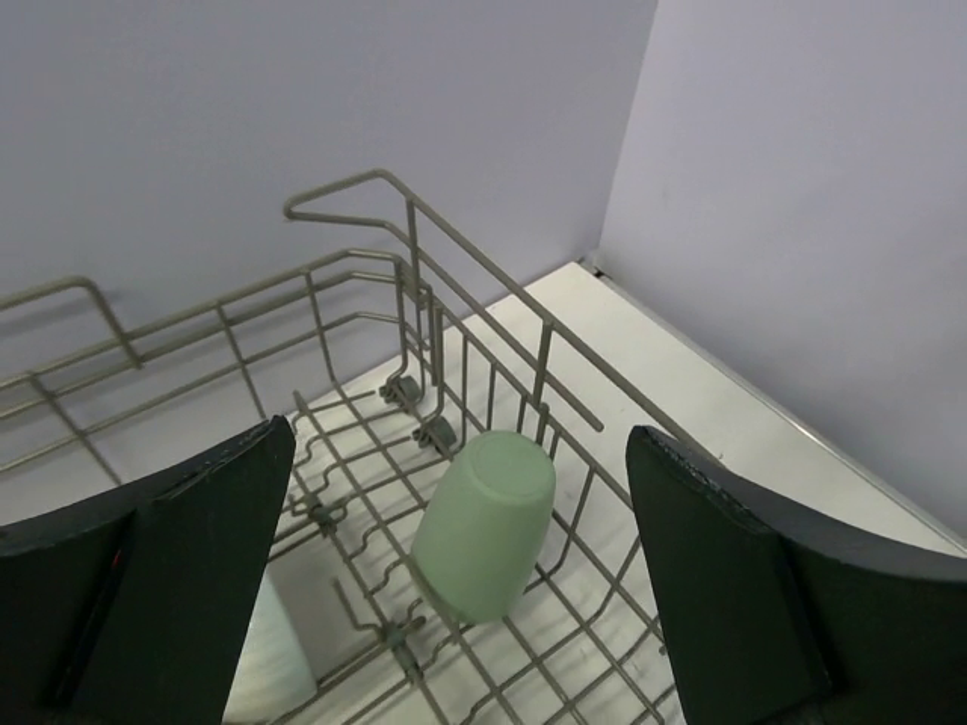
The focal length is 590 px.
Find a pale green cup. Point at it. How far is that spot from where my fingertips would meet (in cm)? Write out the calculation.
Where the fingertips would meet: at (457, 436), depth ≈ 14.9 cm
Pale green cup: at (485, 521), depth ≈ 30.8 cm
Ahead = object depth − fingertip depth = 30.8 − 14.9 = 15.9 cm
Right of the fingertips ≈ 0.8 cm
Down from the fingertips ≈ 6.3 cm
Straight-line distance = √(ahead² + right² + down²) = √(15.9² + 0.8² + 6.3²) = 17.1 cm
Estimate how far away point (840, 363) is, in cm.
51.9
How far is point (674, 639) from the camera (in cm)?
11.4
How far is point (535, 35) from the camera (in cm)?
42.6
